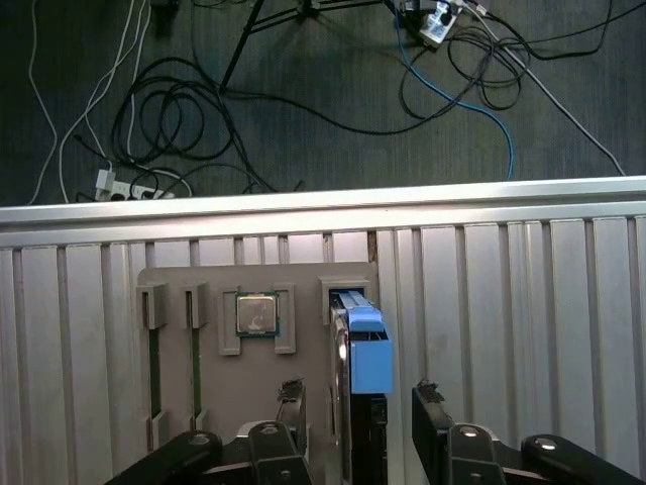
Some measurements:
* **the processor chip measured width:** 1.3 in.
